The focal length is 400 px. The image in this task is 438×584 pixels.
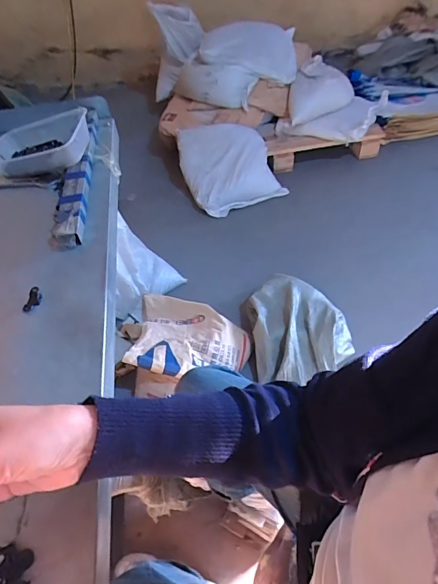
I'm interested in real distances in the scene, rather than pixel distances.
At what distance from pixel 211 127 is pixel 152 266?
2.528 feet

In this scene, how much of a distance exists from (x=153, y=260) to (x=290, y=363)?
2.119ft

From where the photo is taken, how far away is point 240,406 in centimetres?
31.8

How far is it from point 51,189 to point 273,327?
0.885 m

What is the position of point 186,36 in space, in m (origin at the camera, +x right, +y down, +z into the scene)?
(-0.161, -1.252, 1.954)

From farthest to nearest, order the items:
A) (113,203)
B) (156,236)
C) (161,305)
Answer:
(156,236)
(161,305)
(113,203)

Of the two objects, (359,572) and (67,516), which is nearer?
(359,572)

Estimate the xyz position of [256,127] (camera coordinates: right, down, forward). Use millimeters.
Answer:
(192, -847, 2051)

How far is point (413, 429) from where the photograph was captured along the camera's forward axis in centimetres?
24.2

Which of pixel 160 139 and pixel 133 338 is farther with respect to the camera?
pixel 160 139

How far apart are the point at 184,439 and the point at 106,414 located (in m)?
0.062

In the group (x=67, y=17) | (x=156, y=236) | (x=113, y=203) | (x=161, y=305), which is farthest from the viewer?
(x=67, y=17)

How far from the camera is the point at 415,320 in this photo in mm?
2186

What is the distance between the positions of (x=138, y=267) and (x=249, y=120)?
1046 mm

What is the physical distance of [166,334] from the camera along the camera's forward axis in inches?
50.40

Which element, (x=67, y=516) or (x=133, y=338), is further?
(x=133, y=338)

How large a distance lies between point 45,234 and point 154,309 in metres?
0.878

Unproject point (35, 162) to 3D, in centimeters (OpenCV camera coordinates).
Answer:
(-26.7, -18.8, 58.0)

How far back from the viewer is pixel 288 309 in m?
1.384

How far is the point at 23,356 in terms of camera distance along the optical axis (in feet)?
1.334

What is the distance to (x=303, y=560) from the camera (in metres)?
0.417

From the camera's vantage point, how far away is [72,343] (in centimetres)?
40.8

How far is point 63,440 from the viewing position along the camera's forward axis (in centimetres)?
24.0
